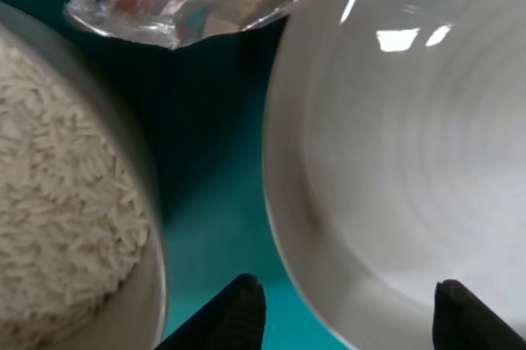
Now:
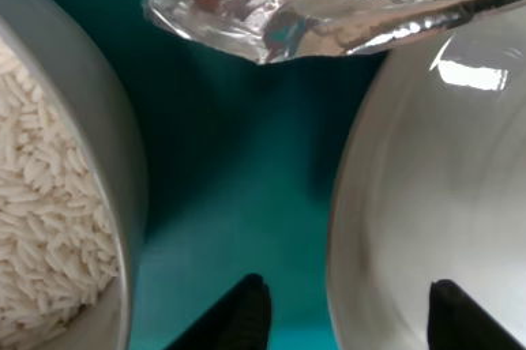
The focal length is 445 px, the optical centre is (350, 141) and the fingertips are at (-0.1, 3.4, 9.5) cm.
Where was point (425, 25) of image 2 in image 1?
out of view
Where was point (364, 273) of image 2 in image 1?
[316, 231]
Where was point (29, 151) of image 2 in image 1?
[45, 168]
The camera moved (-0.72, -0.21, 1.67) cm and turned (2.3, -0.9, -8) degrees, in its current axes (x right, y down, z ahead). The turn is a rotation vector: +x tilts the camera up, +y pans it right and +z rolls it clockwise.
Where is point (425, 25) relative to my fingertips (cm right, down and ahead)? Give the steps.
Match in image 1: out of view, so can't triangulate
Estimated depth: about 7.9 cm
Right of the camera = (x - centre x) * depth / focal length = (425 - 350) * 7.9 / 445 = 1.3 cm
Down from the camera = (y - centre y) * depth / focal length = (25 - 141) * 7.9 / 445 = -2.1 cm
Offset = (right, down, depth) - fingertips = (1.3, -2.1, 7.9) - (-0.1, 3.4, 9.5) = (1.4, -5.5, -1.6) cm
If I closed now, would that point be between the fingertips? no
